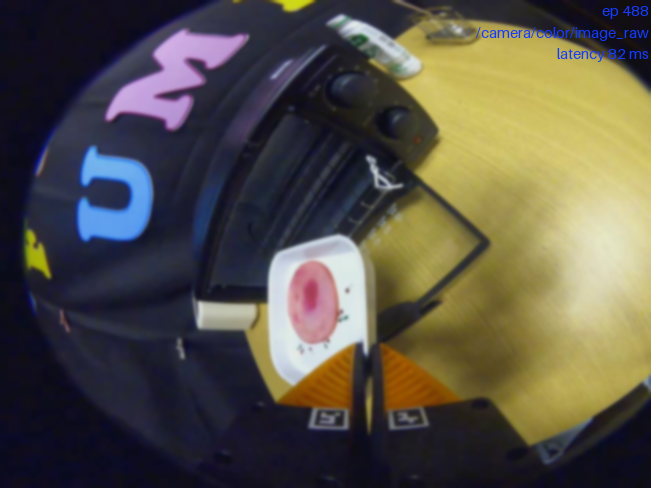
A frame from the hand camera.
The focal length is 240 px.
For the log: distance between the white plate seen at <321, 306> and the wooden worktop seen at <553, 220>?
Straight line: 22.8 cm.
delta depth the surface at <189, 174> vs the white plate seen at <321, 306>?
Just about 38.7 cm.
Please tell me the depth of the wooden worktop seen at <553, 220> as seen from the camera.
13.5 cm.
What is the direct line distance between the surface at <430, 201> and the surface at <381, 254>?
Just about 9.4 cm.
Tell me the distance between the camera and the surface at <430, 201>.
The surface at <430, 201> sits about 23.6 cm away.
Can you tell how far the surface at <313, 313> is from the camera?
Approximately 20.0 cm.
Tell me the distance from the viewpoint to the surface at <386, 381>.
Around 9.1 cm.
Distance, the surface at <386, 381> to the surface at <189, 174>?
approx 71.9 cm
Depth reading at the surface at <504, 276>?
Looks like 16.9 cm.
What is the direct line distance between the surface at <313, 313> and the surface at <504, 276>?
Just about 18.1 cm.
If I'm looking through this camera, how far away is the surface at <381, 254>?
The depth is 27.9 cm.
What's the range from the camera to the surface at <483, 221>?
It's roughly 19.3 cm from the lens.
